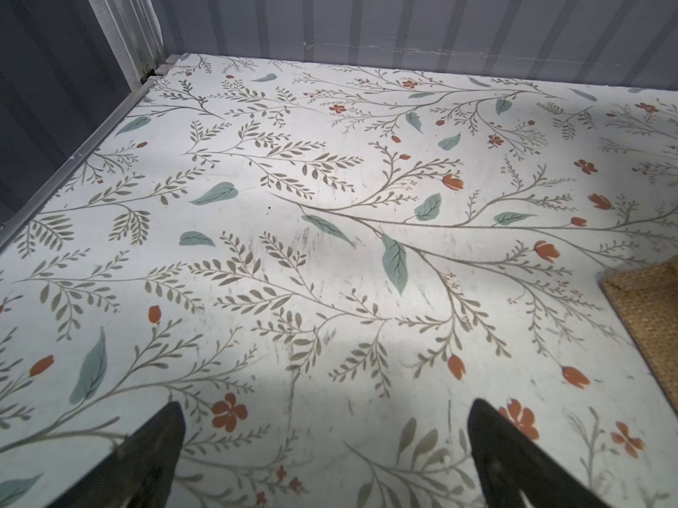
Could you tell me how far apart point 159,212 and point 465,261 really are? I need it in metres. 0.20 metres
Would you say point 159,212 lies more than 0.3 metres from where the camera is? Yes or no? no
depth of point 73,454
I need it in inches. 4 inches
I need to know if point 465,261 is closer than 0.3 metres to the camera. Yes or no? yes
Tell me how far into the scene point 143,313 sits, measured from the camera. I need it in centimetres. 14 centimetres
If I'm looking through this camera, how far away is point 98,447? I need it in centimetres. 11 centimetres
